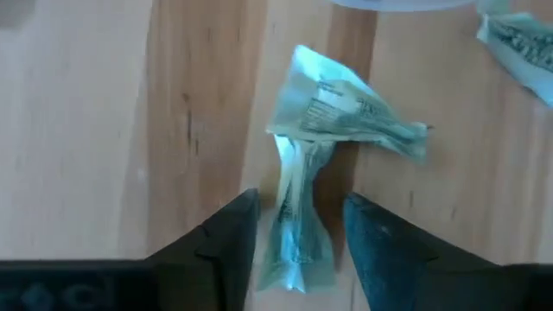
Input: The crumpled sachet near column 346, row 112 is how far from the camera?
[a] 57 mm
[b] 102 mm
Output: b
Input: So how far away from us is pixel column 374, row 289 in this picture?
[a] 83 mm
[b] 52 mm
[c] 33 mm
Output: a
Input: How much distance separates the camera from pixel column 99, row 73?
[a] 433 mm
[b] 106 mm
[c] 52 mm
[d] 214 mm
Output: b
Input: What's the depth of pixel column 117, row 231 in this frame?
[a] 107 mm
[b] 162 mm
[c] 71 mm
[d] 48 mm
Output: a
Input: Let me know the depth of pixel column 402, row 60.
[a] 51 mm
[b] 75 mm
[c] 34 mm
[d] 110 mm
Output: d
